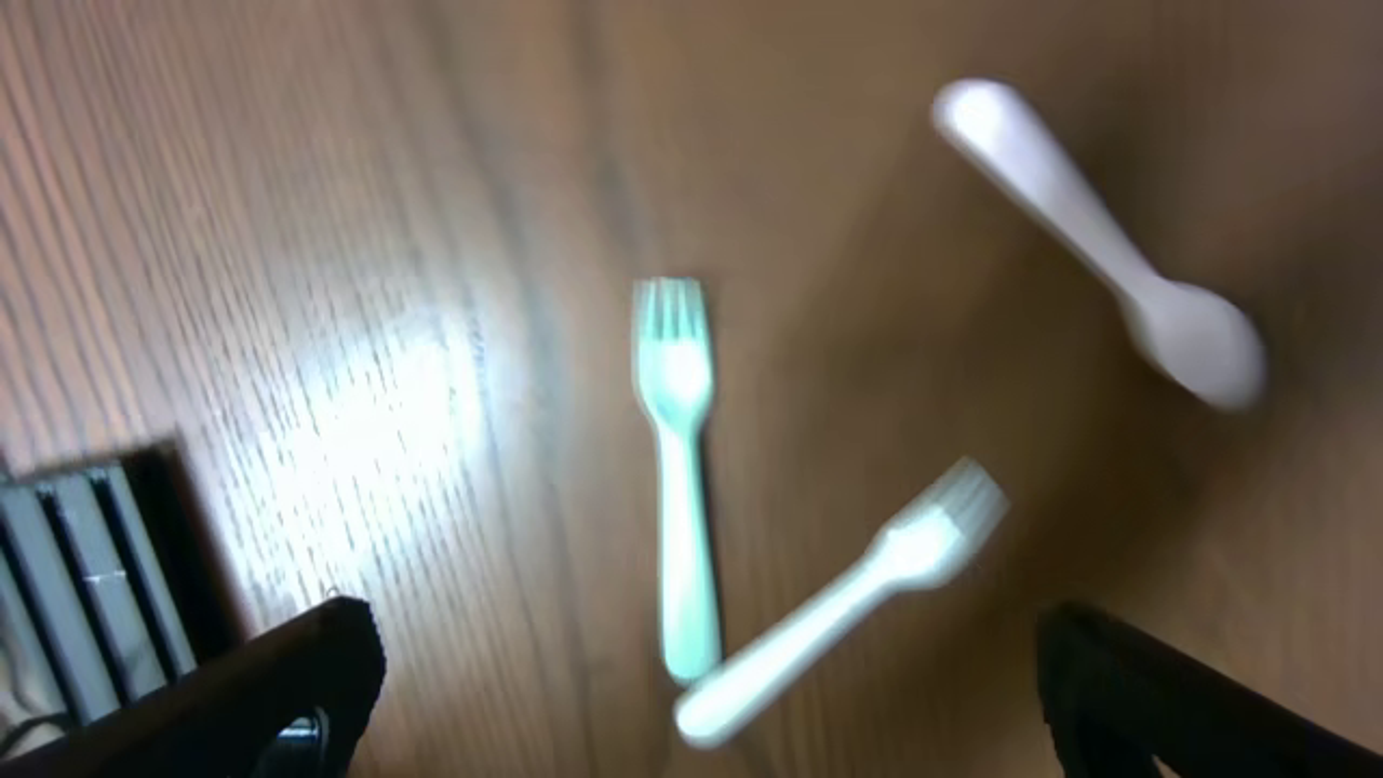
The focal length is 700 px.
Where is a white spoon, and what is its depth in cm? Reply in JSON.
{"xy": [1193, 333], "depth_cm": 26.8}
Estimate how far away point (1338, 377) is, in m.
0.27
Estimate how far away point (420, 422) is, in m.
0.27
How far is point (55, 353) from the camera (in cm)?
25.9
